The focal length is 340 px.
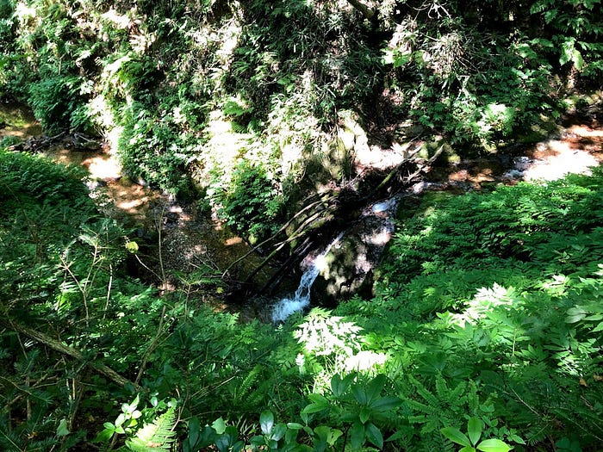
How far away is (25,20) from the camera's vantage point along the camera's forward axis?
12172 mm

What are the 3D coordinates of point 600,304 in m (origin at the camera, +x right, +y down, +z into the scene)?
(1.52, 0.40, 1.73)

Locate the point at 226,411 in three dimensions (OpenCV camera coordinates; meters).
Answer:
(-0.34, 0.83, 1.52)

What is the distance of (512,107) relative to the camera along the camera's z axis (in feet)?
25.5

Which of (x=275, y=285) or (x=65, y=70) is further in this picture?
(x=65, y=70)

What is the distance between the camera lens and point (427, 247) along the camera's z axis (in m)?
5.16

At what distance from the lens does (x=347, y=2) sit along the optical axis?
319 inches

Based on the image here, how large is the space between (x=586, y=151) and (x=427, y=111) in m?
3.50

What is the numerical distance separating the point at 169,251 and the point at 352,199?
4.25 meters

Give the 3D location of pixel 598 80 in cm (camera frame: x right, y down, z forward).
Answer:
(752, -369, 860)

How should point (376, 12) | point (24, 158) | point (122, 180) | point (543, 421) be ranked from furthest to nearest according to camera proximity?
point (122, 180) > point (376, 12) > point (24, 158) > point (543, 421)

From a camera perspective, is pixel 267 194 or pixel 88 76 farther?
pixel 88 76

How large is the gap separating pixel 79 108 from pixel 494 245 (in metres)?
12.6

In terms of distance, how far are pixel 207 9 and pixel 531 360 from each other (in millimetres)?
10510

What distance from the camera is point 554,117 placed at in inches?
323

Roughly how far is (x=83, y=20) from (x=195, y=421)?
47.0 feet

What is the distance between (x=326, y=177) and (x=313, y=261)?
1887mm

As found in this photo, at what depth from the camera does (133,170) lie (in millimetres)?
9719

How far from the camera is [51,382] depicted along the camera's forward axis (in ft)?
5.34

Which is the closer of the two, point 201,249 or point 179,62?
point 201,249

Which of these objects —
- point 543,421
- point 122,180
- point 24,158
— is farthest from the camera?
point 122,180

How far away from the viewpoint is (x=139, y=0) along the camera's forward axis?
392 inches

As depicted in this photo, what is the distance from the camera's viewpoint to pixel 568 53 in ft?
26.6
